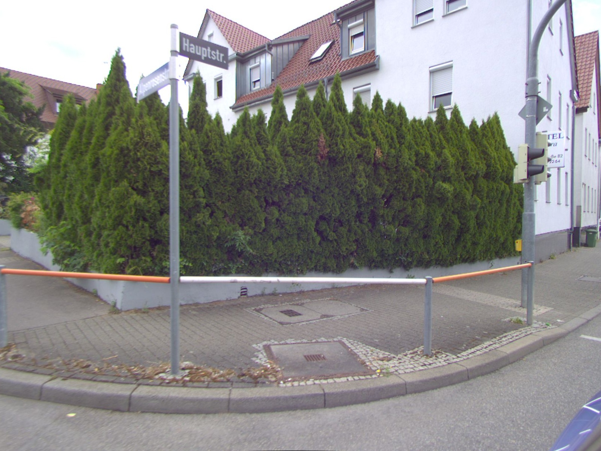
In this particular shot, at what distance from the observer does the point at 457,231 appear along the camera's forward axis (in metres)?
8.68

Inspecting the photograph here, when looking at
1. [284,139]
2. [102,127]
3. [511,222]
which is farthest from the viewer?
[511,222]

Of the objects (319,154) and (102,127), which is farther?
(319,154)

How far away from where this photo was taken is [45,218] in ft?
23.0

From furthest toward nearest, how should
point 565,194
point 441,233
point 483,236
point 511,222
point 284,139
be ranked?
point 565,194
point 511,222
point 483,236
point 441,233
point 284,139

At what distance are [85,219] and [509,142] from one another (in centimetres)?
1023

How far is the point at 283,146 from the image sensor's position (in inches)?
249

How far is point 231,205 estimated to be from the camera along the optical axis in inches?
228

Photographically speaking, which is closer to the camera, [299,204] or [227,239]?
[227,239]

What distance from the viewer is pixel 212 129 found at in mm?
5705

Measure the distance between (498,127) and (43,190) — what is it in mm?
10593

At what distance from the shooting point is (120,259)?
5103 millimetres

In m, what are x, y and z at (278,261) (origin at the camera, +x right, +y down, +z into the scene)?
(-0.37, 0.59, 6.40)

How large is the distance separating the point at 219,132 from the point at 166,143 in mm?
828

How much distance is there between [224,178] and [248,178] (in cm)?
37

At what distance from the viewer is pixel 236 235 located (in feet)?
19.0

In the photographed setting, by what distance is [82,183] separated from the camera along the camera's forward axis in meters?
5.70

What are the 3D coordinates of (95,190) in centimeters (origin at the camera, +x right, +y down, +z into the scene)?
(-293, -48, 529)

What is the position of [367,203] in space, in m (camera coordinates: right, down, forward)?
(1.29, -0.42, 7.22)

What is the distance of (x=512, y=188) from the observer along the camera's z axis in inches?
379

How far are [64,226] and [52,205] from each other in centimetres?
74

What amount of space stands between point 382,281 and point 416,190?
1.96 metres

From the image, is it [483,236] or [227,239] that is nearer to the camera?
[227,239]
